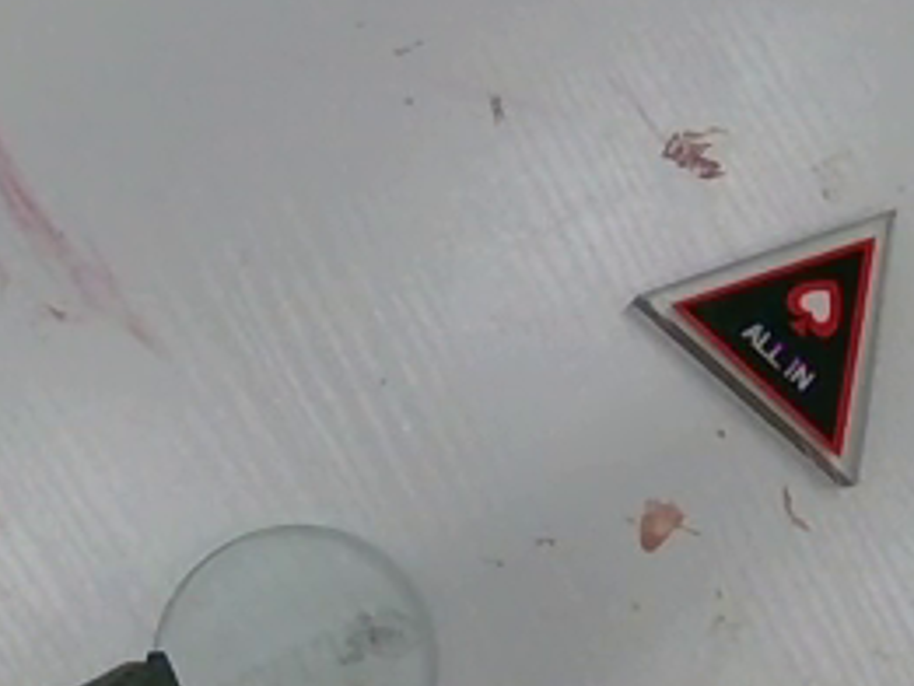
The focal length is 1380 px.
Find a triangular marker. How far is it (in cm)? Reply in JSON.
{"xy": [782, 320], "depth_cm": 33.5}
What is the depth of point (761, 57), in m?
0.342
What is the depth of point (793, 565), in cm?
33.9
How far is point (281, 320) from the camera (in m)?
0.313
